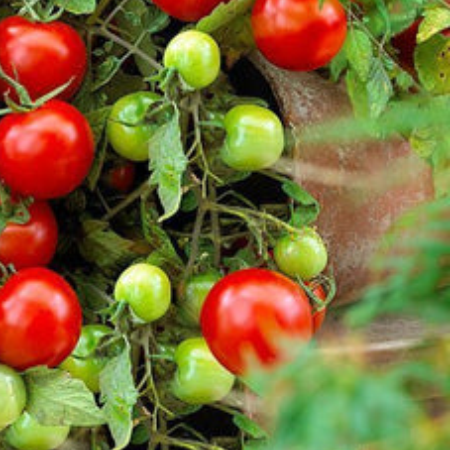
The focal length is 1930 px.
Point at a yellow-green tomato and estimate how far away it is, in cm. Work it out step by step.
Position in the image: (252, 137)
Edges: (246, 171), (256, 106)
Span in pixels = √((256 − 246)² + (171 − 106)²) = 66 px
Physical span ≈ 2.6 cm
Distance from the camera = focal length × physical span ÷ span in pixels = 1930 × 2.6 ÷ 66 = 76.0 cm
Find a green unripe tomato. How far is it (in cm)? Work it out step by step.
Position in the image: (131, 125)
Edges: (125, 157), (137, 94)
Span in pixels = √((137 − 125)² + (157 − 94)²) = 64 px
Physical span ≈ 2.6 cm
Distance from the camera = focal length × physical span ÷ span in pixels = 1930 × 2.6 ÷ 64 = 78.4 cm
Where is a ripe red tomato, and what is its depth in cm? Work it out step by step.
Position in the image: (254, 320)
Edges: (203, 334), (308, 304)
Span in pixels = √((308 − 203)² + (334 − 304)²) = 109 px
Physical span ≈ 4.1 cm
Distance from the camera = focal length × physical span ÷ span in pixels = 1930 × 4.1 ÷ 109 = 72.6 cm
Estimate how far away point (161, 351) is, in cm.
76.7
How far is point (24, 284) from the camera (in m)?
0.724
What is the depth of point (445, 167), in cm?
79.9
